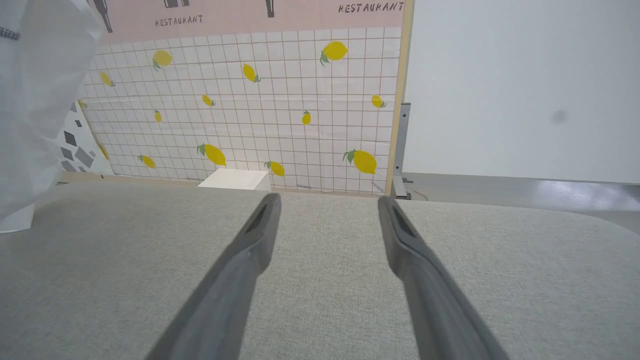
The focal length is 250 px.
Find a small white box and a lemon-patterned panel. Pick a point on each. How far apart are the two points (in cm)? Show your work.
Small white box: at (235, 179), depth ≈ 93.6 cm
Lemon-patterned panel: at (249, 99), depth ≈ 85.3 cm
Difference in the image plane ≈ 28.8 cm
Depth difference = 93.6 - 85.3 = 8.3 cm
Straight-line distance = √(difference in the image plane² + depth difference²) = √(28.8² + 8.3²) = 30.0 cm
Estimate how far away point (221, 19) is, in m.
0.74
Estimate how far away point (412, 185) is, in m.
1.10
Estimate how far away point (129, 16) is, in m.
0.79
